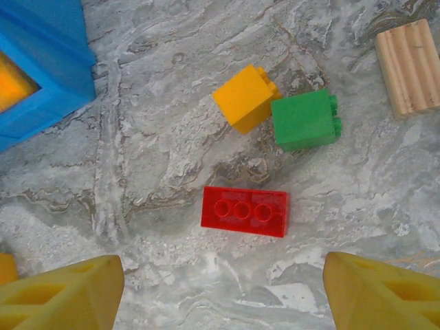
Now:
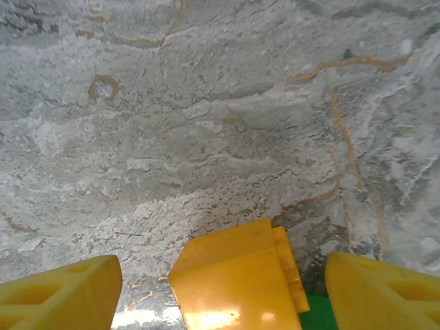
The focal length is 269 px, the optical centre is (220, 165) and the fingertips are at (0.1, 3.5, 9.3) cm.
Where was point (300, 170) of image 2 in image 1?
[269, 53]
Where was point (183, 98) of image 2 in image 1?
[211, 47]
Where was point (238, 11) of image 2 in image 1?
[226, 6]
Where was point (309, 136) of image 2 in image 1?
[269, 38]
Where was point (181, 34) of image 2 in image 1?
[205, 24]
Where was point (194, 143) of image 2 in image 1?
[219, 62]
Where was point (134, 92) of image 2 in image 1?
[190, 53]
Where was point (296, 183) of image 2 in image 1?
[269, 59]
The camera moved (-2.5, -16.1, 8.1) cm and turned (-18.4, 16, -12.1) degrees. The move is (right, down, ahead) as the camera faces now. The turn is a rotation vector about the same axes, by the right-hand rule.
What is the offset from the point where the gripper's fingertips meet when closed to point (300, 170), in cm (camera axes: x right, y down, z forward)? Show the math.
In image 1: (269, 53)
Lens distortion: small
Corrected for the turn = (269, 53) rotated by (18.4, -16, 12.1) degrees = (232, -55)
Parallax in y = -55 - 170 = -225 px
Pixels from centre = -55 - 165 = -220 px
Depth = (focal length × move down - pixels from centre × move ahead) / parallax = (269 × (-16.1) - (-220) × 8.1) / (-225) = (-4330.9 - (-1782)) / (-225) = -2548.9 / (-225) = 11.3 cm
Right of the camera = (x - centre x) × depth / focal length = (300 - 220) × 11.3 / 269 = 3.4 cm
Down from the camera = (y - centre y) × depth / focal length = (170 - 165) × 11.3 / 269 = 0.2 cm
Offset = (right, down, depth) - fingertips = (3.4, 0.2, 11.3) - (0.1, 3.5, 9.3) = (3.3, -3.3, 2.0) cm
Would the fingertips close on that exact spot? no
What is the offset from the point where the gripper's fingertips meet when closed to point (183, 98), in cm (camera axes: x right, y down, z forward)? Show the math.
In image 1: (211, 47)
Lens distortion: small
Corrected for the turn = (211, 47) rotated by (18.4, -16, 12.1) degrees = (165, -94)
Parallax in y = -94 - 98 = -192 px
Pixels from centre = -94 - 165 = -259 px
Depth = (focal length × move down - pixels from centre × move ahead) / parallax = (269 × (-16.1) - (-259) × 8.1) / (-192) = (-4330.9 - (-2097.9)) / (-192) = -2233 / (-192) = 11.6 cm
Right of the camera = (x - centre x) × depth / focal length = (183 - 220) × 11.6 / 269 = -1.6 cm
Down from the camera = (y - centre y) × depth / focal length = (98 - 165) × 11.6 / 269 = -2.9 cm
Offset = (right, down, depth) - fingertips = (-1.6, -2.9, 11.6) - (0.1, 3.5, 9.3) = (-1.7, -6.4, 2.3) cm
Would the fingertips close on that exact spot? no
